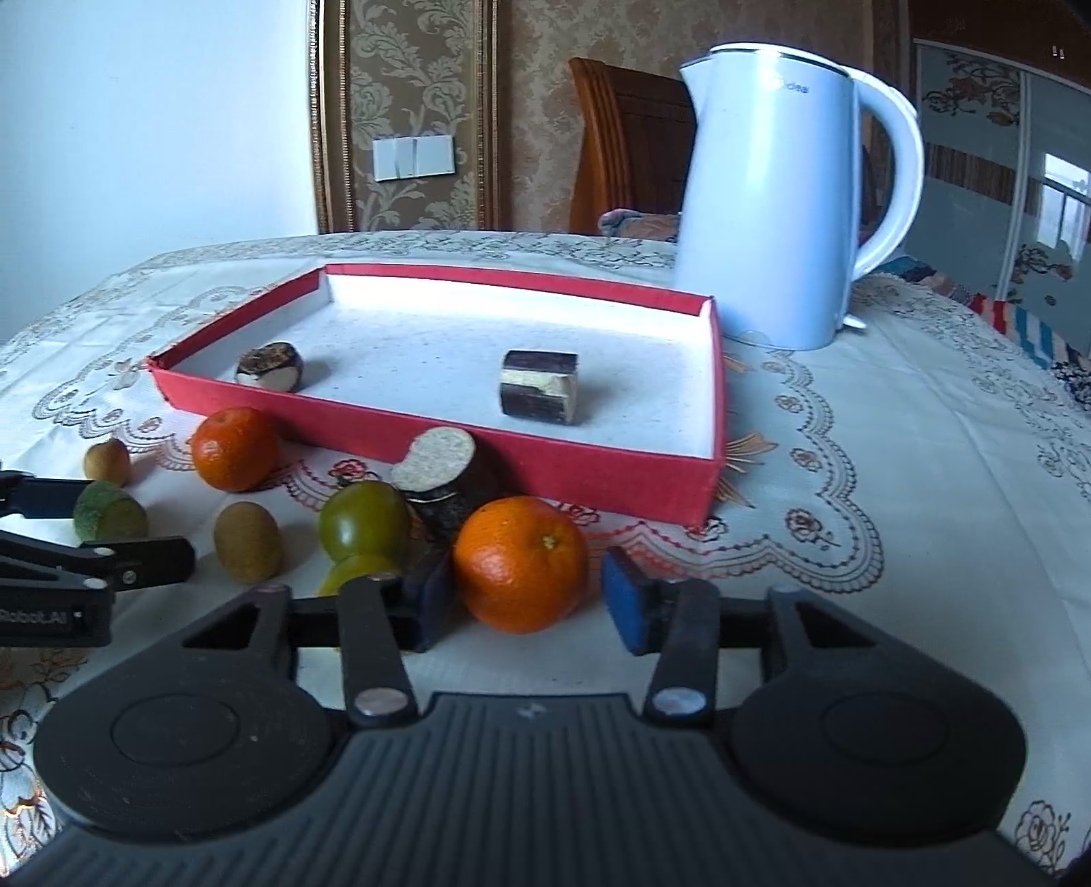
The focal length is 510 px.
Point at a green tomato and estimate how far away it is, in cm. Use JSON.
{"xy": [365, 518], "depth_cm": 16.2}
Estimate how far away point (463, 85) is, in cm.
90.9
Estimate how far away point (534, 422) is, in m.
0.249
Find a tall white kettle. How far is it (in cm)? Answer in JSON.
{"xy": [770, 207], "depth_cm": 31.2}
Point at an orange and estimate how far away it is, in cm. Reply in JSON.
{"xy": [520, 555], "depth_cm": 12.6}
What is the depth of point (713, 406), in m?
0.225
